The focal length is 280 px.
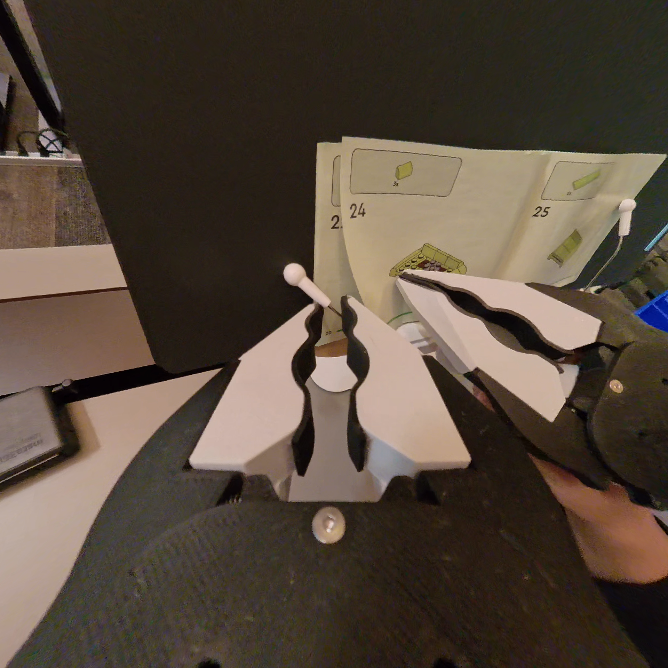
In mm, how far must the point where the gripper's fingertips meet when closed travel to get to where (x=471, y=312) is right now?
77

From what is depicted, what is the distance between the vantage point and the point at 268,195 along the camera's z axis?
10.9 centimetres

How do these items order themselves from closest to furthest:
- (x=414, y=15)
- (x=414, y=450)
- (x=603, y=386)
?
(x=414, y=450)
(x=414, y=15)
(x=603, y=386)

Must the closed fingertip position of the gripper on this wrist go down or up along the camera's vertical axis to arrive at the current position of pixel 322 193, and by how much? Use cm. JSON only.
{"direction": "up", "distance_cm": 4.4}

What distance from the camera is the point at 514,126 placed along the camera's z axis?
136 millimetres

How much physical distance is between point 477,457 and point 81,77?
0.138 metres

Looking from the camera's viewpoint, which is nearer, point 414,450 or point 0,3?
point 414,450

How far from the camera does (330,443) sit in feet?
0.927

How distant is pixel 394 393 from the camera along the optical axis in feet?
0.270

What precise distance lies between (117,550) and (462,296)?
16.0 cm

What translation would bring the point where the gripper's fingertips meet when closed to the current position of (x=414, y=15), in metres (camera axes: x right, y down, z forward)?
(0.027, -0.092, -0.059)

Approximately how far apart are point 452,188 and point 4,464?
0.333 meters

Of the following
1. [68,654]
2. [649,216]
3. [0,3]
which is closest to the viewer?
[68,654]

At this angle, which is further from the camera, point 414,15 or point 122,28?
point 414,15

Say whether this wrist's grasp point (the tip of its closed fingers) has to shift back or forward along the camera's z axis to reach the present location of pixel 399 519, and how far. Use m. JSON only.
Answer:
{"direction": "back", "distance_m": 0.102}

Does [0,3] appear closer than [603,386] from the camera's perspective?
No

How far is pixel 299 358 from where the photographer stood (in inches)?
3.84

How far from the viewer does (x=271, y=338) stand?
10.6 cm

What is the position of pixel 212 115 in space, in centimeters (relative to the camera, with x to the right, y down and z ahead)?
(-3.8, -6.9, 8.8)

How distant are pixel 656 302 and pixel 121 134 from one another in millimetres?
679

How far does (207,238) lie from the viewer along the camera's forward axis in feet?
0.355

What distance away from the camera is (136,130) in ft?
0.273

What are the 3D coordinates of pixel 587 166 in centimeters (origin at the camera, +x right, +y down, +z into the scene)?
(15.3, -10.2, 17.0)

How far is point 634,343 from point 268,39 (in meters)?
0.195

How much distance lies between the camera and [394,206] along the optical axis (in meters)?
0.133

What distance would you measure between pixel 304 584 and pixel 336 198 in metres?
0.124

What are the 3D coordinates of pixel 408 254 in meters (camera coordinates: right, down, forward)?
(0.041, -0.044, 0.154)
